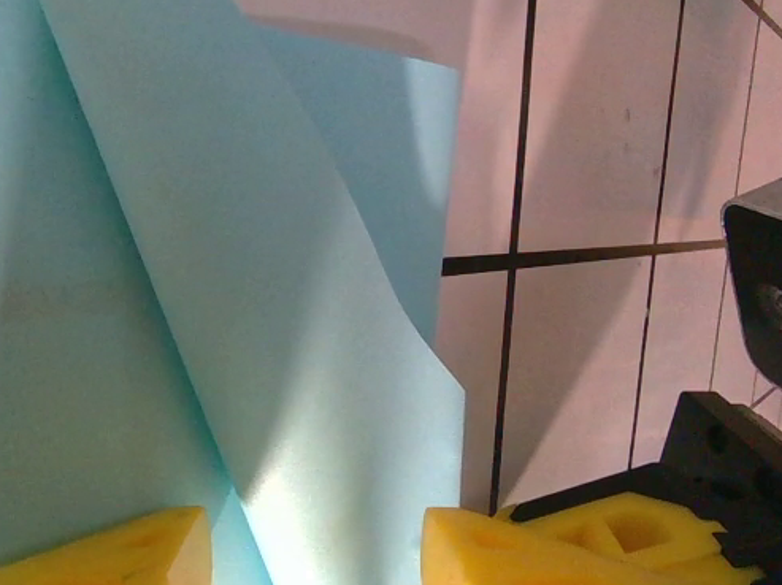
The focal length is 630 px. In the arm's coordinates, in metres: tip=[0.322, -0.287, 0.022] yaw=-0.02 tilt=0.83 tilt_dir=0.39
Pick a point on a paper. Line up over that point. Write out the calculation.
Paper: pixel (26, 414)
Going straight down, the gripper lands at: (263, 511)
Gap right in the picture: about -0.034 m
Gap up in the picture: about 0.024 m
Picture right, in the arm's axes = (cos(yaw), sin(yaw)) = (cos(-0.02), sin(-0.02)) = (1.000, -0.020)
Picture up, in the arm's axes = (-sin(yaw), cos(yaw)) = (0.020, 1.000)
Move = gap right * picture right + gap up * picture up = -0.034 * (1.000, -0.020) + 0.024 * (0.020, 1.000) = (-0.034, 0.025) m
New position = tip + move = (0.322, -0.287) + (-0.034, 0.025) = (0.288, -0.262) m
Length of the move = sqrt((-0.034)^2 + 0.025^2) = 0.042 m
Lined up before the move (within 0.02 m)? 0.042 >= 0.02, so no
